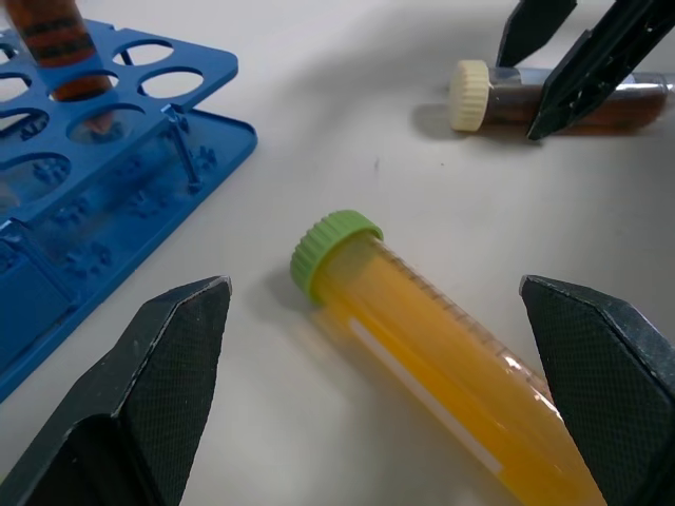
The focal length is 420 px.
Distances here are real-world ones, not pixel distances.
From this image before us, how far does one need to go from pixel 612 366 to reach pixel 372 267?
3.23 inches

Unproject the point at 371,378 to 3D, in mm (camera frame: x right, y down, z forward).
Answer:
(11, 40, 134)

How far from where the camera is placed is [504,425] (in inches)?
4.26

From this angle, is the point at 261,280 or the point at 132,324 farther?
the point at 261,280

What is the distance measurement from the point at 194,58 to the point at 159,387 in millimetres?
175

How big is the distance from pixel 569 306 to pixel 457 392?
4.7 cm

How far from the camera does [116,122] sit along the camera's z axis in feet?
0.56

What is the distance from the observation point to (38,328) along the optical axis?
0.14 metres

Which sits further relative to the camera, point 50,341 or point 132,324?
point 50,341

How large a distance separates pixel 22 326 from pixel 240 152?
120 millimetres

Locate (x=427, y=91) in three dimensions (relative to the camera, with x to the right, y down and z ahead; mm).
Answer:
(53, -96, 248)

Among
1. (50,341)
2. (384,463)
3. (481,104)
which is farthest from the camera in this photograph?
(481,104)

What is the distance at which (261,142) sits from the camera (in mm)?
224

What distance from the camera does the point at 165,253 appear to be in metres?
0.18

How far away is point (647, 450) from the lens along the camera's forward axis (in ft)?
0.20

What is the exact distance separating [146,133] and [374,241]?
9.9cm

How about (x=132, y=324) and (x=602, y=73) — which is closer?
(x=132, y=324)

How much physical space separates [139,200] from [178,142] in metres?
0.03

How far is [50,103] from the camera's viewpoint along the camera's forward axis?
175mm

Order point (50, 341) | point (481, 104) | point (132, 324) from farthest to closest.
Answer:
point (481, 104)
point (50, 341)
point (132, 324)

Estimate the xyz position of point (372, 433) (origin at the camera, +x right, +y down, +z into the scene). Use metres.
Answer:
(0.010, 0.053, 0.122)

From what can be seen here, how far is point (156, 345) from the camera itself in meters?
0.07

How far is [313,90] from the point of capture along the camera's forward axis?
0.26 metres
